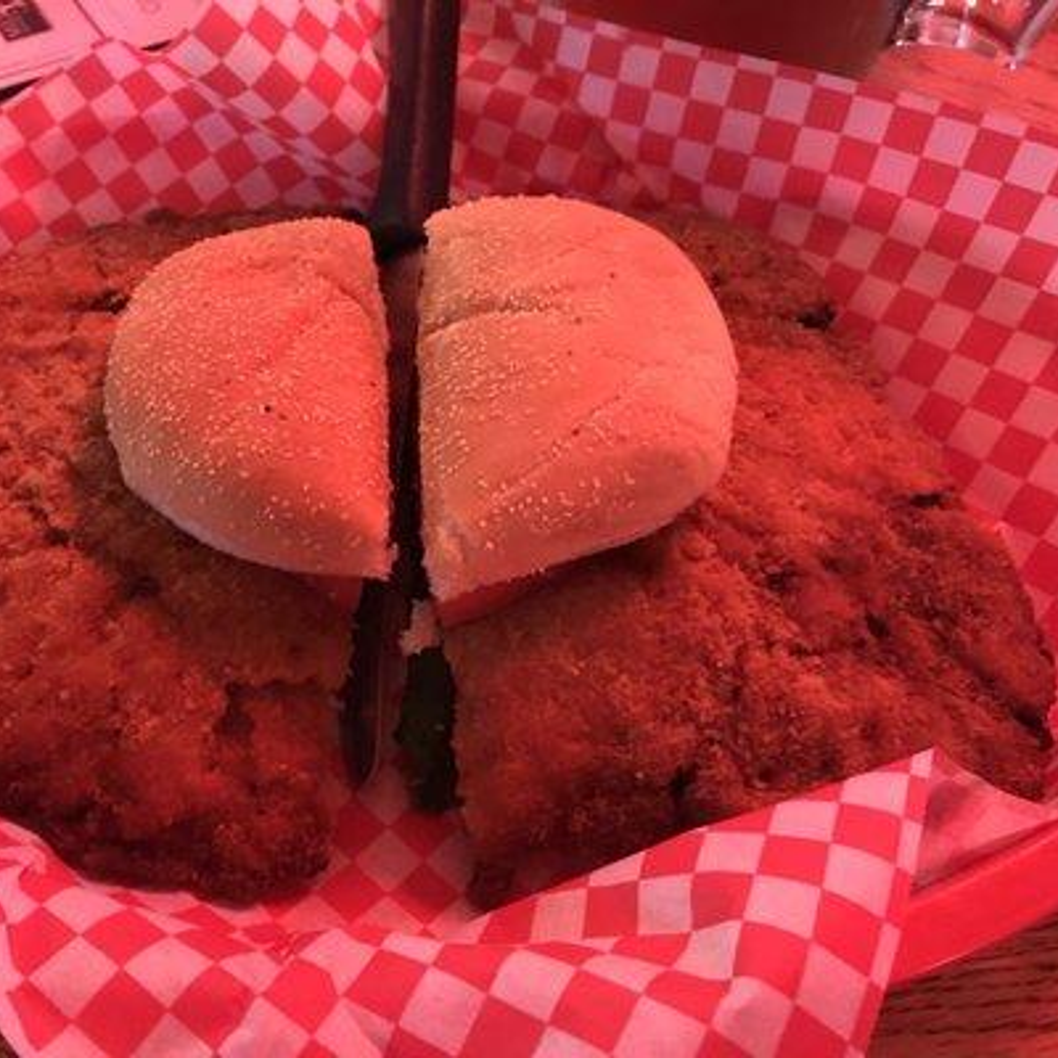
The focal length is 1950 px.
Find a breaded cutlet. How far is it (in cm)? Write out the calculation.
Position in the image: (752, 622)
Endpoints: (477, 871), (937, 453)
Span in the image = sqrt((937 - 477)^2 + (871 - 453)^2) = 622 px
Actual span ≈ 14.5 cm
Distance = focal length * actual span / span in the image = 1950 * 14.5 / 622 = 45.5 cm
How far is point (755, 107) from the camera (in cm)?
55.2
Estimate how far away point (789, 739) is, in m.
0.442
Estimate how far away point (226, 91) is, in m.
0.577
